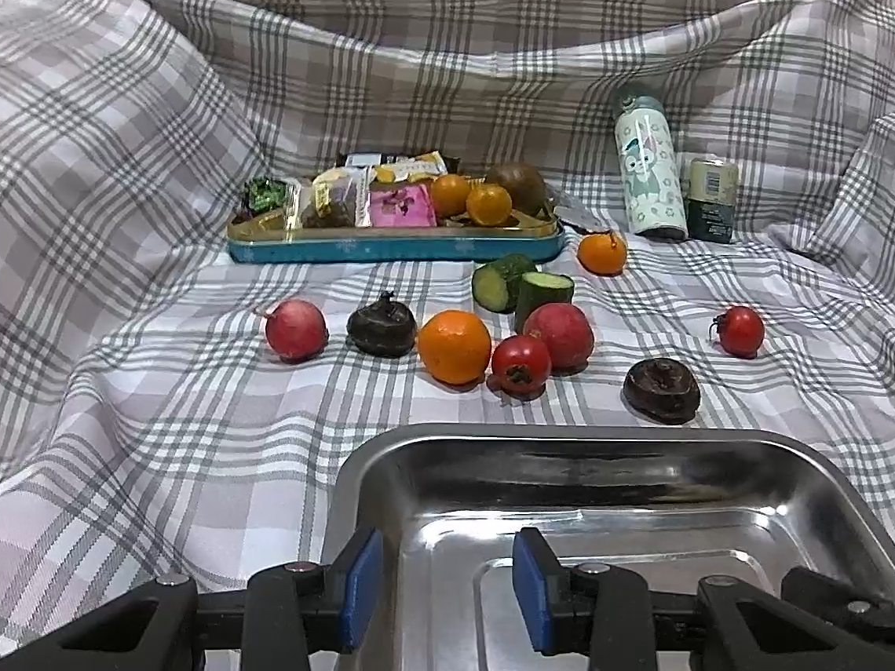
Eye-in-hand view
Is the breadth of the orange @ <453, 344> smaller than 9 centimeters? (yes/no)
yes
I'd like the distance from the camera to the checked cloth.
approx. 36.2 centimeters
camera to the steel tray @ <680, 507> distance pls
approx. 27.8 centimeters
